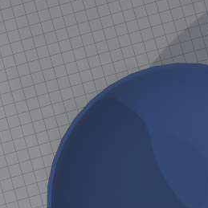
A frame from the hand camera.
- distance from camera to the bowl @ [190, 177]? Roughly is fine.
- From the lens, the bowl @ [190, 177] is about 29 cm away.
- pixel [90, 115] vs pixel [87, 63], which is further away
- Of the two, pixel [90, 115] and pixel [87, 63], the farther is pixel [87, 63].
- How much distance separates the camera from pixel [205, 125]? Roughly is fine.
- Pixel [205, 125] lies at roughly 28 cm from the camera.
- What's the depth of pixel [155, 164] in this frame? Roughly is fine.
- Measured from the camera, pixel [155, 164] is 29 cm away.
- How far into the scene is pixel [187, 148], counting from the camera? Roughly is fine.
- The camera is separated from pixel [187, 148] by 29 cm.
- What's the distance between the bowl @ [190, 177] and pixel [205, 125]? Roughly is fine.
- The vector from the bowl @ [190, 177] to pixel [205, 125] has a length of 5 cm.
